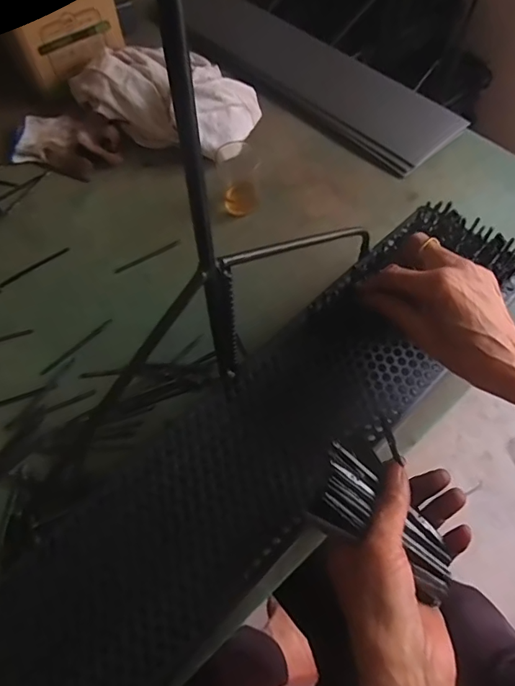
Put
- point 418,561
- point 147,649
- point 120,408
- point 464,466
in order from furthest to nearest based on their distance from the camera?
1. point 464,466
2. point 120,408
3. point 147,649
4. point 418,561

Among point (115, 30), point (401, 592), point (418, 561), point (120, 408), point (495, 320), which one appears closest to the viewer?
point (401, 592)

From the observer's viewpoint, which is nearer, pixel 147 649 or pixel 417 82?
pixel 147 649

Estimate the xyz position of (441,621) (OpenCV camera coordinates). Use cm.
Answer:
(11.3, 17.1, 28.7)

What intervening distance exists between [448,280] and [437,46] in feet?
3.369

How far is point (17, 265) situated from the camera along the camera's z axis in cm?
60.9

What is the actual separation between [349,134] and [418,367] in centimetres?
43.7

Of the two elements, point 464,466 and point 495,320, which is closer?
point 495,320

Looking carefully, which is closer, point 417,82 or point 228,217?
point 228,217

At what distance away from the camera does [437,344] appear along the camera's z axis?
0.351 m

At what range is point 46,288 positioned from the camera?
591 millimetres

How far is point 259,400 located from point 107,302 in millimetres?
264

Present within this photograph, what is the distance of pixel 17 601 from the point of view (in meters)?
0.403

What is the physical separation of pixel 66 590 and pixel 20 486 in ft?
0.367

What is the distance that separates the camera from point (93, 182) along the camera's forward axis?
26.65 inches

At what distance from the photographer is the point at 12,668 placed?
375 mm

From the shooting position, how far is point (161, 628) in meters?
0.432

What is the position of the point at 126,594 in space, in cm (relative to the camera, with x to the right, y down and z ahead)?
(-12.3, 23.6, 44.0)

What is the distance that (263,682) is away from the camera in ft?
2.182

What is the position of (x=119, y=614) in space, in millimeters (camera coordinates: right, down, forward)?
(-127, 249, 430)

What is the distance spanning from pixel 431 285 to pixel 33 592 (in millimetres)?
422

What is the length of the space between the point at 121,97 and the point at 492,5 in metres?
1.024

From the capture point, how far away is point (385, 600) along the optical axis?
0.874 feet
